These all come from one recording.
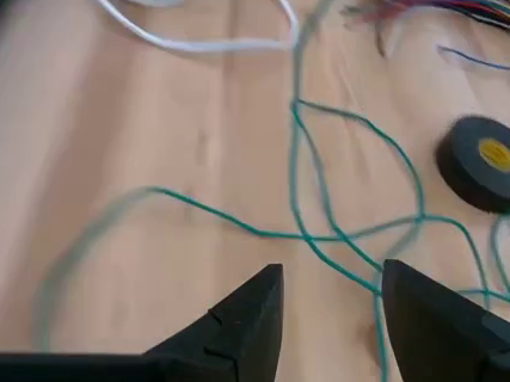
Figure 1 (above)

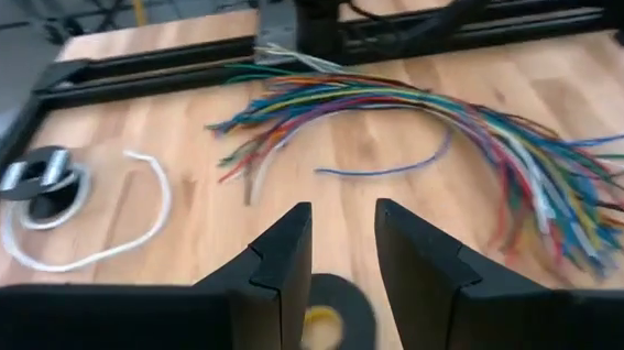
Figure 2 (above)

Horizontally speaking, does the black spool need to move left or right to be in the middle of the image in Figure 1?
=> left
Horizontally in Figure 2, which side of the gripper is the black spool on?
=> left
